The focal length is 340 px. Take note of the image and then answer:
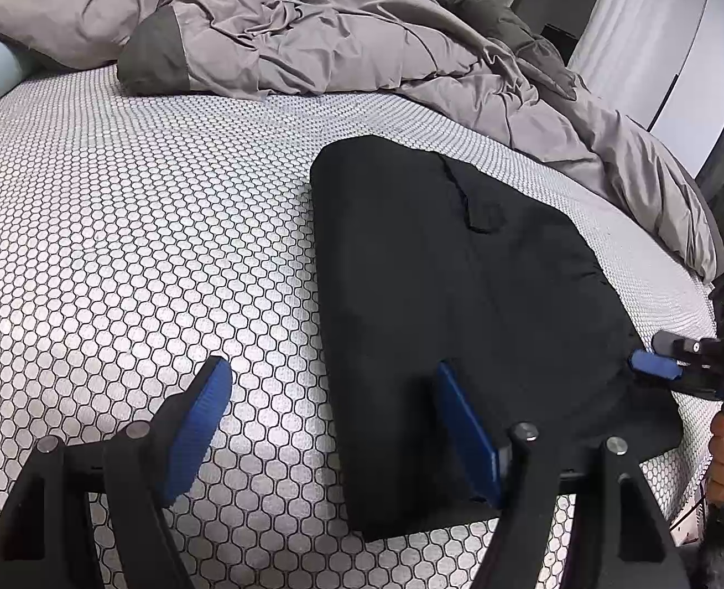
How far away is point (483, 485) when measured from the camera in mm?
70

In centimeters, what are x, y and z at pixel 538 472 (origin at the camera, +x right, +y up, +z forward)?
(4.0, -4.0, 6.1)

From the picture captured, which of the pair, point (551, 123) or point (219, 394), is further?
point (551, 123)

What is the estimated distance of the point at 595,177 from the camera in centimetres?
60.4

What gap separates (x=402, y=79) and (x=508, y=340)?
0.527 m

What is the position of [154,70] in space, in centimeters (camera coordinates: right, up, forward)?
(-23.2, 25.4, 27.2)

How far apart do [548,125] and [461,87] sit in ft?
0.654

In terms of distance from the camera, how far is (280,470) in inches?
5.34

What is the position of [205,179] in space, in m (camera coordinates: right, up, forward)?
(-0.122, 0.090, 0.237)

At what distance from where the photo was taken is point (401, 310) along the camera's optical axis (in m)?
0.154

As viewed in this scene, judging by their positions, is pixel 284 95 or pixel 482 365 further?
pixel 284 95

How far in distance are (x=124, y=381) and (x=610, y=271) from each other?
0.526 metres

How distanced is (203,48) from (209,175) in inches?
8.62

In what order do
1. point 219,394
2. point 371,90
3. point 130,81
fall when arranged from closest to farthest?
point 219,394 → point 130,81 → point 371,90

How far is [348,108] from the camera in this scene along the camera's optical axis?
1.411 feet

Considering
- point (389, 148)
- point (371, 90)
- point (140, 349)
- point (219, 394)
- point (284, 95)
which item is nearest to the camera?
point (219, 394)

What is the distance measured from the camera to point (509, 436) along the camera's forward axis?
7.4 cm

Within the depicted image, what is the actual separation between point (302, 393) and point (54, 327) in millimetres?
139

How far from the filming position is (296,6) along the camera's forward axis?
45.3cm

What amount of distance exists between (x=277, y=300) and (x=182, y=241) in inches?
2.94

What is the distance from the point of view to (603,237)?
0.456 metres

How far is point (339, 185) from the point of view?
0.190 m
